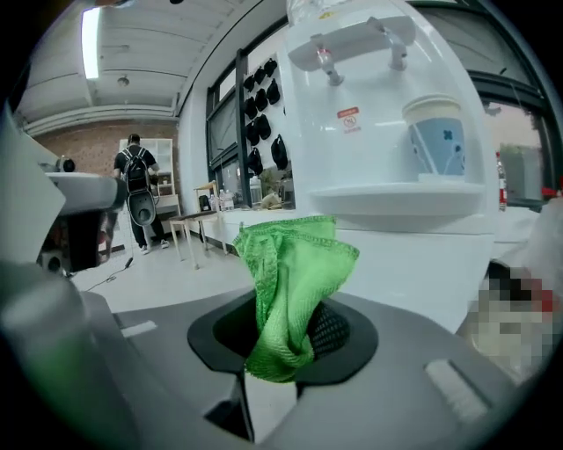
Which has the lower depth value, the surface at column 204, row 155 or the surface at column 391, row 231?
surface at column 391, row 231
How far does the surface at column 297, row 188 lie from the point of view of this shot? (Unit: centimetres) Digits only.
21
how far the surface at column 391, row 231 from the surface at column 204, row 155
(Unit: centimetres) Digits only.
232
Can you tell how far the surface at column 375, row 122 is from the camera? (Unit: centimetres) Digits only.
14
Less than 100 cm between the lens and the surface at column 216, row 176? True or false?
false
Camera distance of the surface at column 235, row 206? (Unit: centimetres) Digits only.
127
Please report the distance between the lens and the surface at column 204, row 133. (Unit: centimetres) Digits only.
167
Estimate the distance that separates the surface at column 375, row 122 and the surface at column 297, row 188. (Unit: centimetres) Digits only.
16
